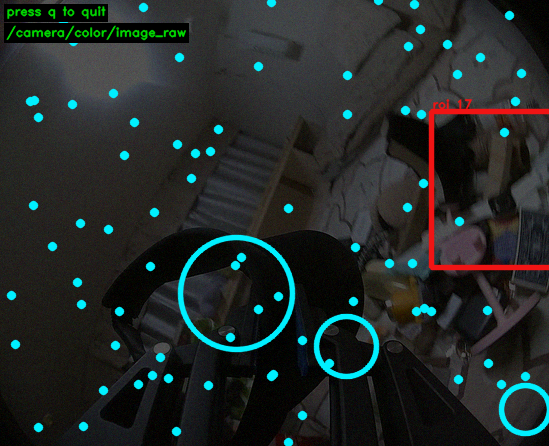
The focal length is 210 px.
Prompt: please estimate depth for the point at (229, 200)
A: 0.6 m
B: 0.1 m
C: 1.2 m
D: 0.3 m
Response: C

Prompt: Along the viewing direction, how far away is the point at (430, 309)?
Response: 0.2 m

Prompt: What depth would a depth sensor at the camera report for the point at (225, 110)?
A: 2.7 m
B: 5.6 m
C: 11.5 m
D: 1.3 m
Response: D

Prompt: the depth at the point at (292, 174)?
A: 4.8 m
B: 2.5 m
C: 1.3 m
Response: C

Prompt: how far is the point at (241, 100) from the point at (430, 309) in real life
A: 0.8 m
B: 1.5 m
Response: B

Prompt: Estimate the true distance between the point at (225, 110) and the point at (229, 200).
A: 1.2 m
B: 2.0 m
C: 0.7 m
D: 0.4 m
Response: C

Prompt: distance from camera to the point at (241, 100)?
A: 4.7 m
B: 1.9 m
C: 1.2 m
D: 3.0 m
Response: C

